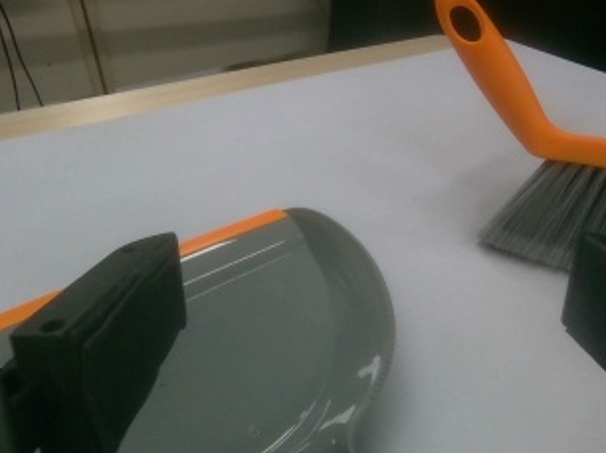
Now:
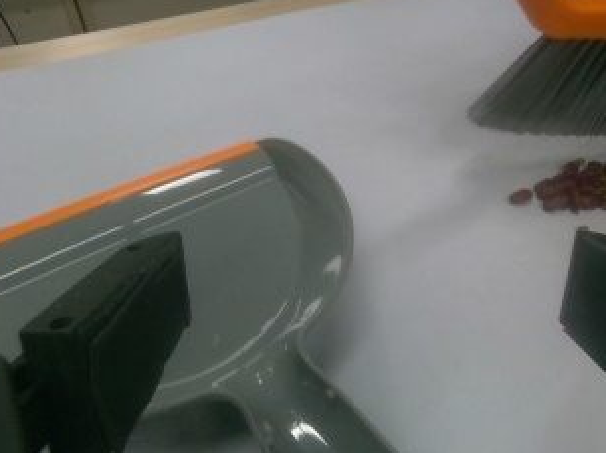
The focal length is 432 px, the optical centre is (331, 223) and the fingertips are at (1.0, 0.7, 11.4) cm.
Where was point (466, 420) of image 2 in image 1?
out of view
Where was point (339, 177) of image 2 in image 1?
[375, 257]
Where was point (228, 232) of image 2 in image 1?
[258, 308]
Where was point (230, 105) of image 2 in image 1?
[256, 172]
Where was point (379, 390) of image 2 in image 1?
out of view
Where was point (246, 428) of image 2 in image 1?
out of view
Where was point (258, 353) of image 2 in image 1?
[299, 445]
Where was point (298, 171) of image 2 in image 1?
[329, 245]
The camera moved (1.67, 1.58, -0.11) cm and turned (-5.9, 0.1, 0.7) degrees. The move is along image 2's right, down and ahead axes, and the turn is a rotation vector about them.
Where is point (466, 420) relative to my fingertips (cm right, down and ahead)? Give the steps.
In image 1: out of view, so can't triangulate
Depth by eye ≈ 16.3 cm
Right of the camera = (x − centre x) × depth / focal length = (466 − 331) × 16.3 / 432 = 5.1 cm
Down from the camera = (y − centre y) × depth / focal length = (420 − 223) × 16.3 / 432 = 7.4 cm
Offset = (right, down, depth) − fingertips = (5.1, 7.4, 16.3) − (1.0, 0.7, 11.4) = (4.1, 6.7, 4.9) cm
Would closing now pinch that exact spot? no
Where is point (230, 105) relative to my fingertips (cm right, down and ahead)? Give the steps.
In image 1: (256, 172)
Lens distortion: small
With the camera's turn undone = (256, 172) rotated by (5.9, -0.1, -0.7) degrees = (253, 127)
Parallax in x = 253 − 230 = 23 px
Pixels from centre = 253 − 331 = -78 px
Depth = (focal length × move right − pixels from centre × move ahead) / parallax = (432 × 1.67 − (-78) × (-0.11)) / 23 = (721.44 − 8.58) / 23 = 712.86 / 23 = 31.0 cm
Right of the camera = (x − centre x) × depth / focal length = (230 − 331) × 31.0 / 432 = -7.2 cm
Down from the camera = (y − centre y) × depth / focal length = (105 − 223) × 31.0 / 432 = -8.5 cm
Offset = (right, down, depth) − fingertips = (-7.2, -8.5, 31.0) − (1.0, 0.7, 11.4) = (-8.2, -9.2, 19.6) cm
Would closing now pinch that exact spot? no
